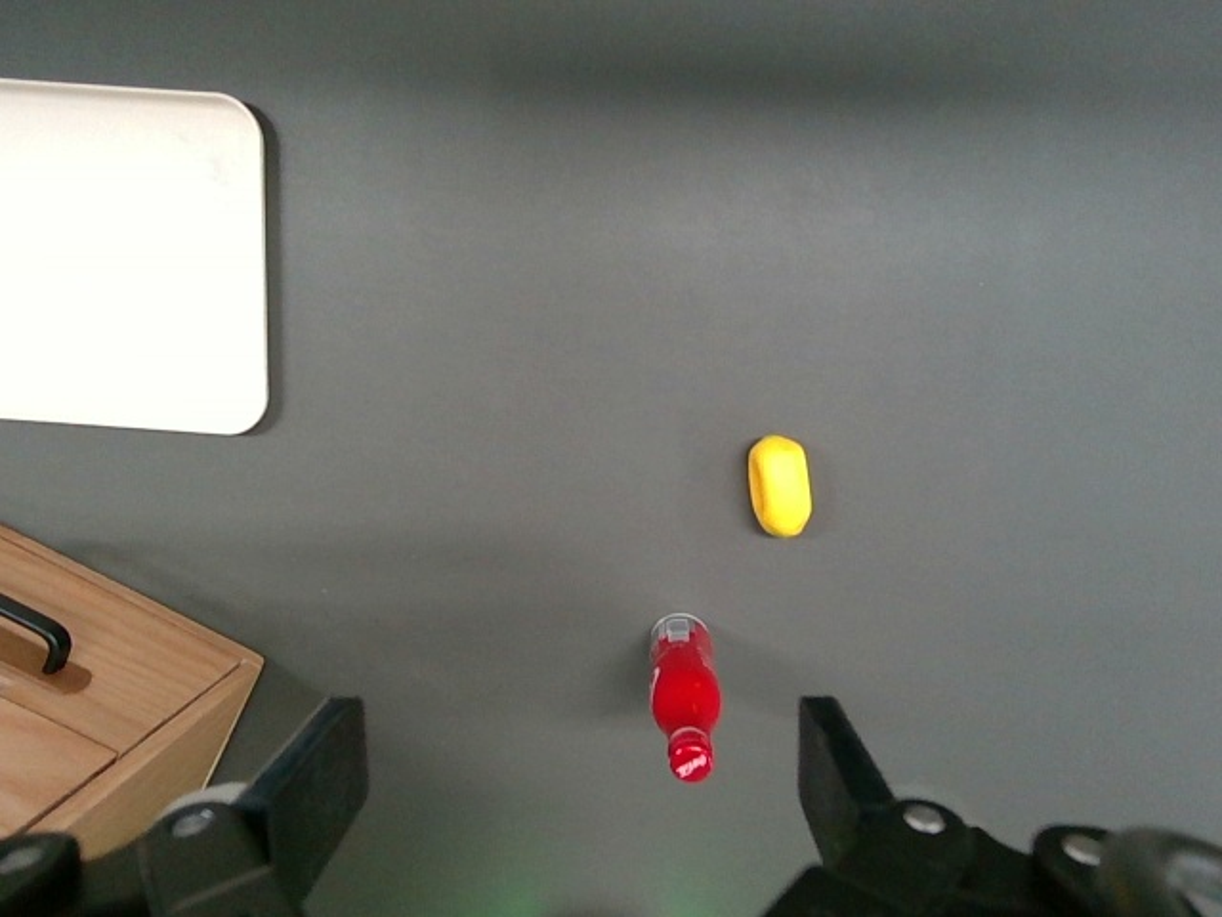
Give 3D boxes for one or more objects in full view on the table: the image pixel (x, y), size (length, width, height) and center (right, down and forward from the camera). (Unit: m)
1. red bottle: [686, 698], [0.048, 0.037, 0.190], [0.054, 0.166, 0.551] m
2. yellow block: [781, 491], [0.077, 0.043, 0.047], [0.135, 0.019, 0.594] m

